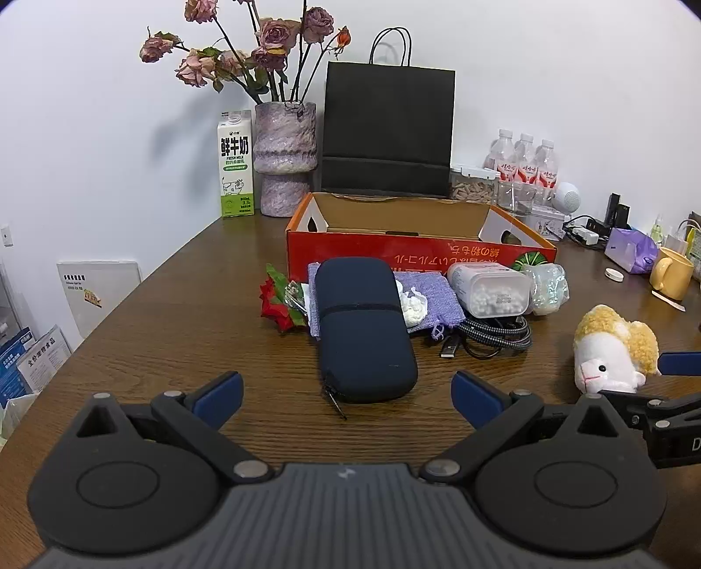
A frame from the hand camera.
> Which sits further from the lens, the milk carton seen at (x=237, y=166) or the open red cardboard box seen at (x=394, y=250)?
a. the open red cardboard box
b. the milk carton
b
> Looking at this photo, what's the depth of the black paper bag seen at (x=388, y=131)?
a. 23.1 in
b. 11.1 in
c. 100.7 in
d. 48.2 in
a
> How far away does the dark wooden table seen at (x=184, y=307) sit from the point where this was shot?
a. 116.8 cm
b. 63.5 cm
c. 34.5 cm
c
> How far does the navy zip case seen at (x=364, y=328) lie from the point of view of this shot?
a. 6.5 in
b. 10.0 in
b
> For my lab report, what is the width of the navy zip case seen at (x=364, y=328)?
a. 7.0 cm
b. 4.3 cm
a
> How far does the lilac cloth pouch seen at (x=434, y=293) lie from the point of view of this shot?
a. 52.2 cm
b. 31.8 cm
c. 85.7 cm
b
